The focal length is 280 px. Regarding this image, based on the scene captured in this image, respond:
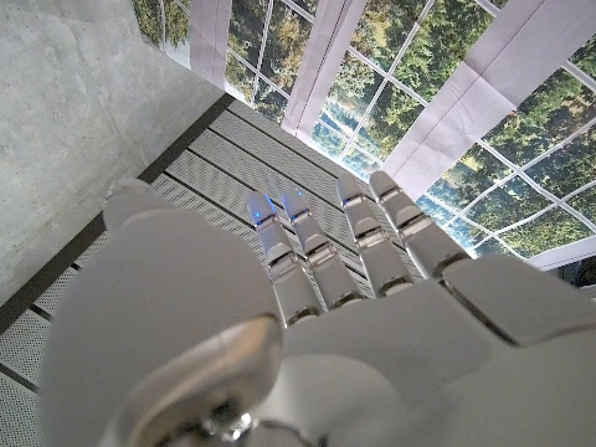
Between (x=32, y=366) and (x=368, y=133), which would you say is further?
(x=32, y=366)

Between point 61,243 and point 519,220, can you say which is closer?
point 519,220

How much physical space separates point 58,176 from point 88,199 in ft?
0.684

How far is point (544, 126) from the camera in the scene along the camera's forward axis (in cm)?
57.0

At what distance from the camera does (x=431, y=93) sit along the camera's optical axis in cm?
63.7

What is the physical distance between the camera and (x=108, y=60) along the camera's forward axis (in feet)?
3.659

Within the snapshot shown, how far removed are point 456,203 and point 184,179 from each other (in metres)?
1.405

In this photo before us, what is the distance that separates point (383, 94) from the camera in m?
0.693

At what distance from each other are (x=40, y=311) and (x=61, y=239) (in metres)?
0.292

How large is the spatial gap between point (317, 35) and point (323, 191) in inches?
43.94

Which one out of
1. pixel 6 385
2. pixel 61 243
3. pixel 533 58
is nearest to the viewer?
pixel 533 58

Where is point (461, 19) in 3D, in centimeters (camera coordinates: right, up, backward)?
(31.9, 36.5, -52.5)

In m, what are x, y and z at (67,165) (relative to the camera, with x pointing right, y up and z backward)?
(-0.916, 0.211, -1.177)

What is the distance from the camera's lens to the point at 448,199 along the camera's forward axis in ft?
2.629

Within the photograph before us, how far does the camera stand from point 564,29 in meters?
0.464

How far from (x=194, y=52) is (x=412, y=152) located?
76.1 centimetres

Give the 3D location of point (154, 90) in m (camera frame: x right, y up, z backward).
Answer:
(-0.683, 0.588, -1.392)

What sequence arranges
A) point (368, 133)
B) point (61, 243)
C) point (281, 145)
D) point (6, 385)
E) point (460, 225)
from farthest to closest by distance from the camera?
point (281, 145) > point (61, 243) > point (6, 385) > point (460, 225) > point (368, 133)

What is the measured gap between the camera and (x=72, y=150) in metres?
1.162

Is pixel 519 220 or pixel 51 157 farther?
pixel 51 157

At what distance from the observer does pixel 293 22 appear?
2.287 ft

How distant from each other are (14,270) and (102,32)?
927 millimetres

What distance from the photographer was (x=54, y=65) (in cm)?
95.7
